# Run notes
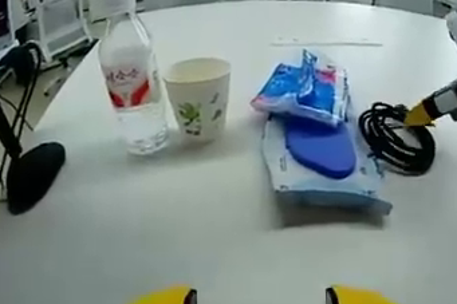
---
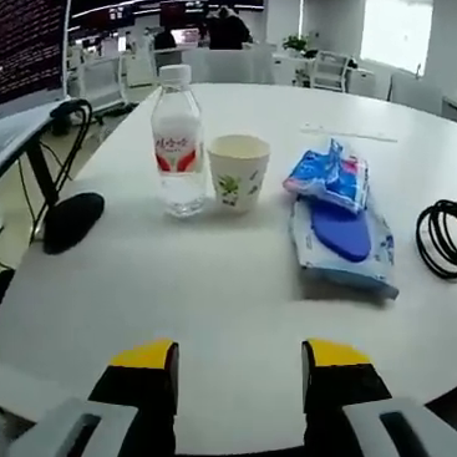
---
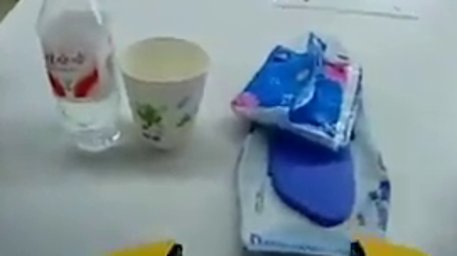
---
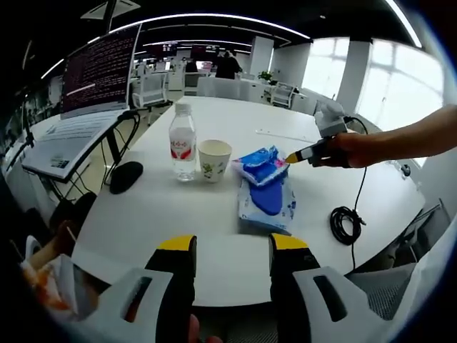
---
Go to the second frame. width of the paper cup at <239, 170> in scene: 6.0 centimeters.
